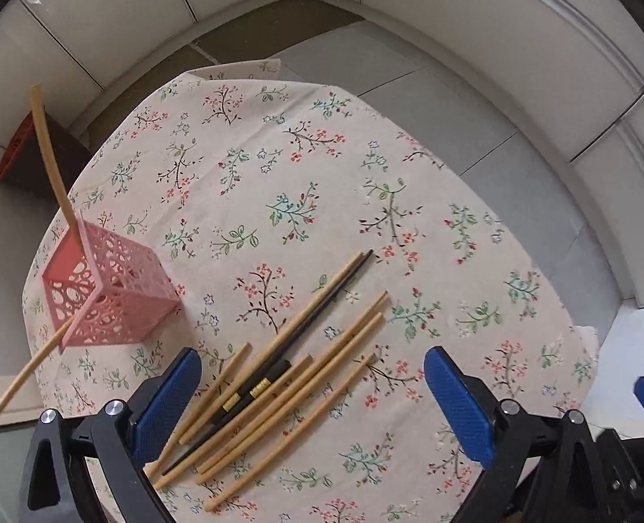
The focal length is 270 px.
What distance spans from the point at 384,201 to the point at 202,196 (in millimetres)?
168

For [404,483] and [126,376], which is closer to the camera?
[404,483]

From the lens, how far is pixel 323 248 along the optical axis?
0.221 meters

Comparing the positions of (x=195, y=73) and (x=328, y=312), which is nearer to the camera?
(x=328, y=312)

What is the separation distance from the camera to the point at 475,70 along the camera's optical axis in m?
0.485

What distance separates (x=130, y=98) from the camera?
0.652 meters

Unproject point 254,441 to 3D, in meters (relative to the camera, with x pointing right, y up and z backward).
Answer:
(-0.056, -0.150, -0.187)

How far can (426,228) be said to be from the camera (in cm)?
21.7

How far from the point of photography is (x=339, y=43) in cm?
62.1

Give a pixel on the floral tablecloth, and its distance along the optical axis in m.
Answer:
[314, 183], 0.233 m

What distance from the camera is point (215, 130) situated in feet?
0.841

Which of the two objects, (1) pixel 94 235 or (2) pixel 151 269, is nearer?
(1) pixel 94 235

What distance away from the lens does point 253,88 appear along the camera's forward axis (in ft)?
0.828

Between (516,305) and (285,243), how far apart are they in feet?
0.694

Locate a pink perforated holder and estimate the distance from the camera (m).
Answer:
[106, 294], 0.131 m

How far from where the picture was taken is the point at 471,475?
0.543ft

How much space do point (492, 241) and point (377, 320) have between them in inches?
4.99

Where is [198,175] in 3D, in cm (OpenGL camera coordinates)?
(-12.3, 8.7, -24.7)

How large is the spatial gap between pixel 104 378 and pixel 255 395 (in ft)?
0.623

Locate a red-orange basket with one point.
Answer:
(17, 147)
